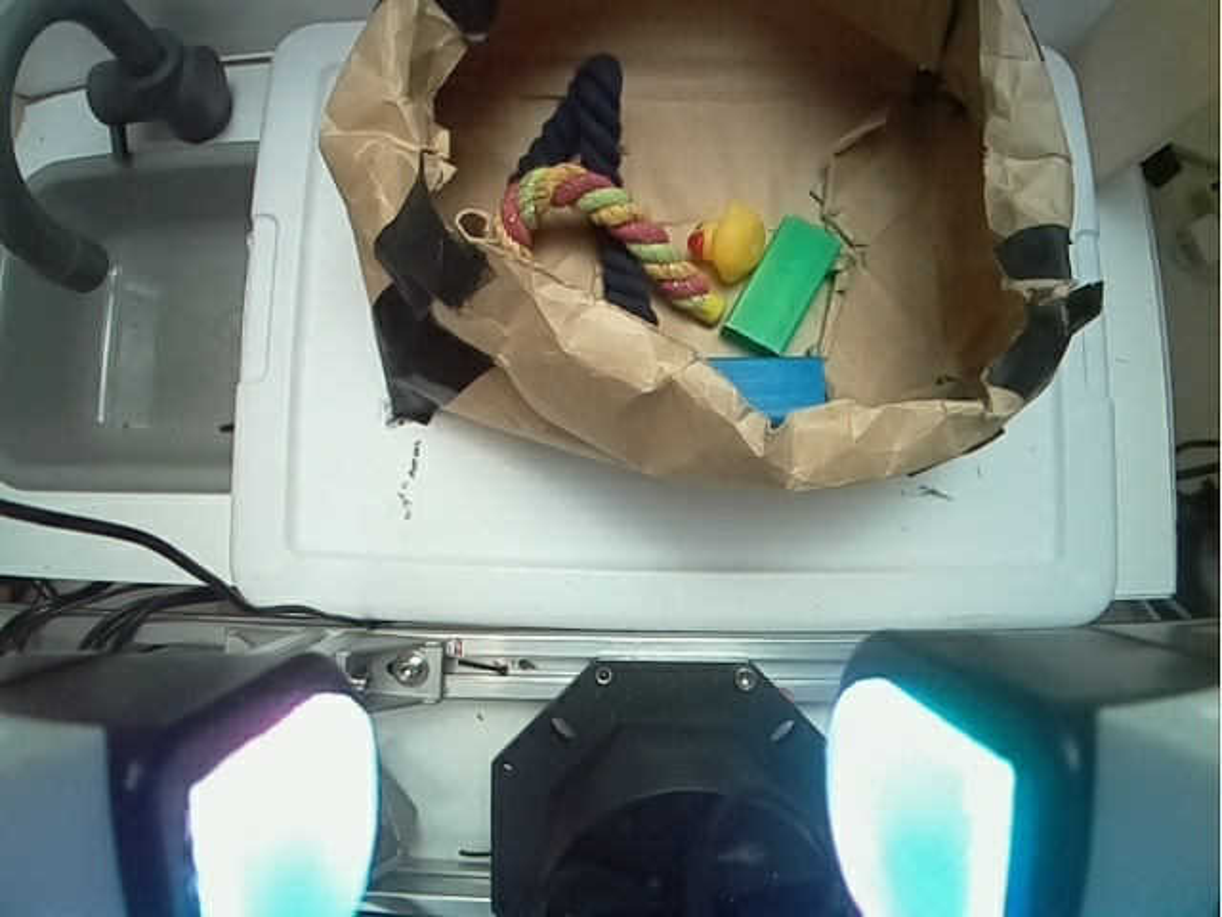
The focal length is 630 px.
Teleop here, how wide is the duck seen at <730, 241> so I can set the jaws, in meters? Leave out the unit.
0.029
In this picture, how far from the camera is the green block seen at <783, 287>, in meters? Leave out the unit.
0.277
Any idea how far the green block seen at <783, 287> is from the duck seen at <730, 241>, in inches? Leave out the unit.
1.2
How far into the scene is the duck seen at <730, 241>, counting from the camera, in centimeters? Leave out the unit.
27.3
